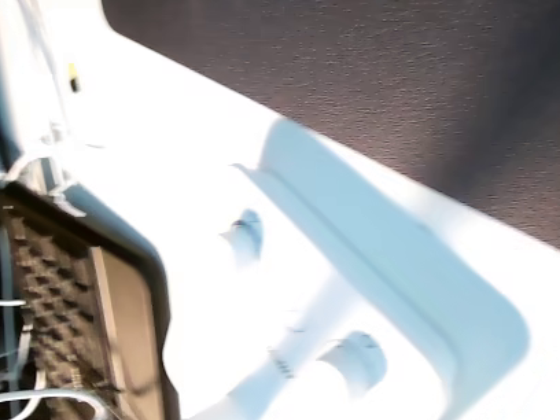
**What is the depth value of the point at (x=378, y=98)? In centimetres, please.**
11

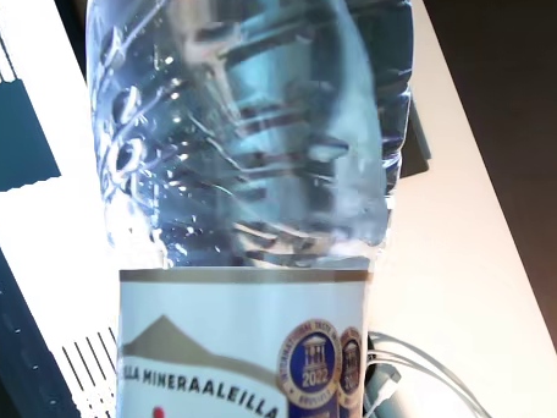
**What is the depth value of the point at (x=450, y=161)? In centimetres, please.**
26

